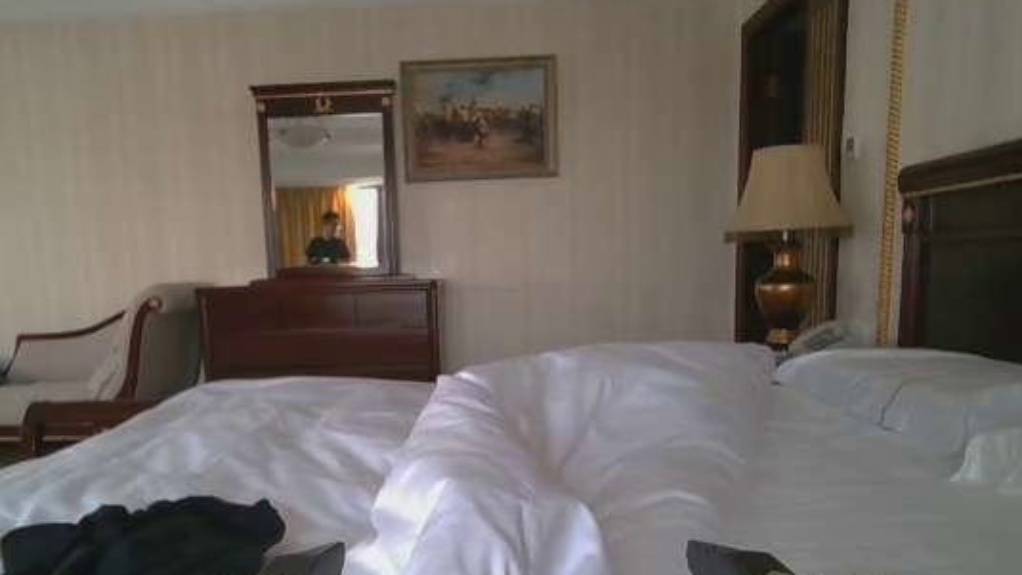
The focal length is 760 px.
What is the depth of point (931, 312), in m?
2.11
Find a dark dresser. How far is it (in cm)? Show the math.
Location: (289, 325)
Edge pixels: (203, 327), (438, 327)
Size in pixels = 438 - 203 = 235 px
Real size: about 111.5 cm
Distance = focal length * real size / size in pixels = 760 * 111.5 / 235 = 360.6 cm
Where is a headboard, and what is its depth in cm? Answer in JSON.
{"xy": [994, 216], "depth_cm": 182.9}
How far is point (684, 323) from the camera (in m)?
3.98
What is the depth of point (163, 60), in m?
3.84
